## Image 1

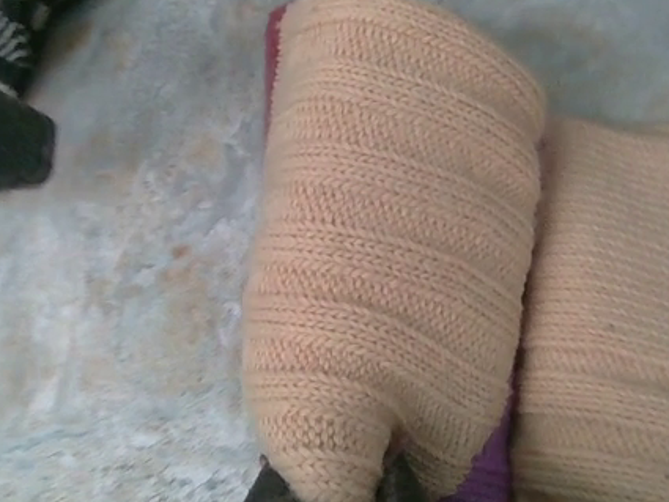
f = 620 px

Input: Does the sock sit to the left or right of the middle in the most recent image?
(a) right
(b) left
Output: a
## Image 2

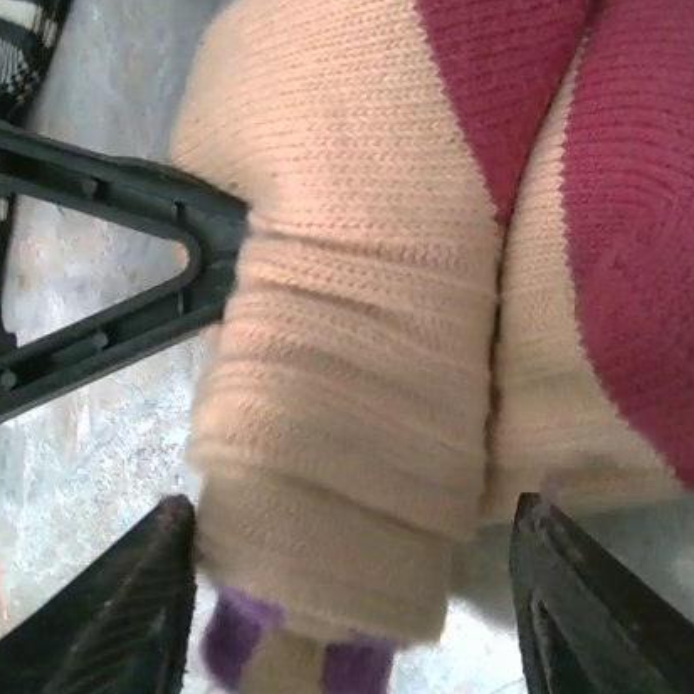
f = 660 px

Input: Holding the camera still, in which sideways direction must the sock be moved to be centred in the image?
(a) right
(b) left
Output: b
